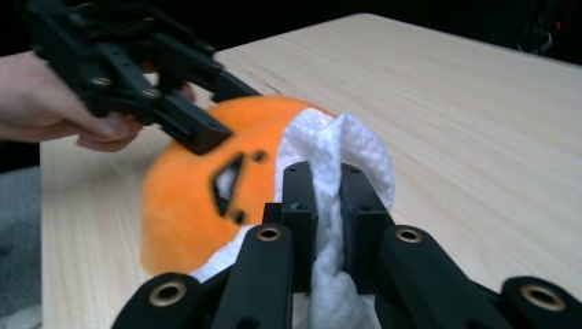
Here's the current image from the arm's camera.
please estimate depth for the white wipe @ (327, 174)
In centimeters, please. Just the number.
9.5
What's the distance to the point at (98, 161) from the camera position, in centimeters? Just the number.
29.2
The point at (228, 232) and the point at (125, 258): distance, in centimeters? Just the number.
12.2
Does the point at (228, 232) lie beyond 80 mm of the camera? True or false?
True.
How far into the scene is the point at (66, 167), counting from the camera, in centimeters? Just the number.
28.6
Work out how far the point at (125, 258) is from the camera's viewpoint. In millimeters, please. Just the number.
205
